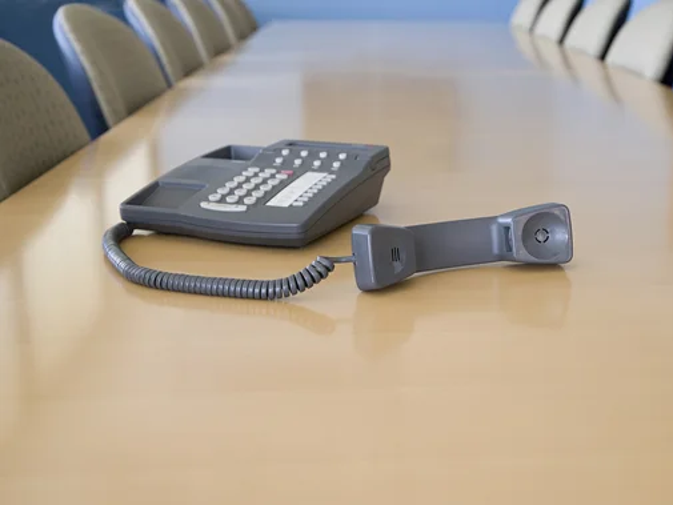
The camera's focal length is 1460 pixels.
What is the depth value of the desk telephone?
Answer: Around 4.8ft.
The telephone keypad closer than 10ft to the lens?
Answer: Yes.
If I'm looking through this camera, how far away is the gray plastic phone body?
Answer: 4.8ft, roughly.
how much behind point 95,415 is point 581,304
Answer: 0.7ft, approximately.
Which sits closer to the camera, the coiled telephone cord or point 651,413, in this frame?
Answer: I'd say point 651,413.
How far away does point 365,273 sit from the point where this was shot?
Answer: Approximately 4.4ft.
